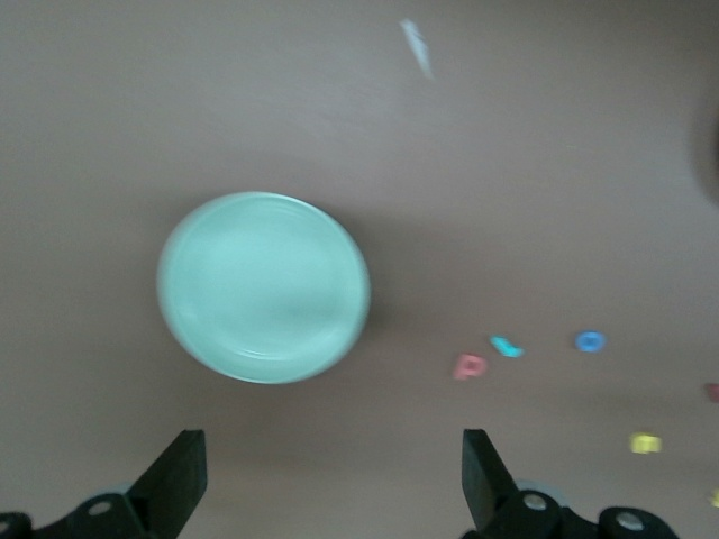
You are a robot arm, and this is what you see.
Q1. Tell me the distance between pixel (307, 334) and the green plate at (264, 288). Measure in mm. It may not be in the frame, in which case answer not visible.
A1. Best guess: 67 millimetres.

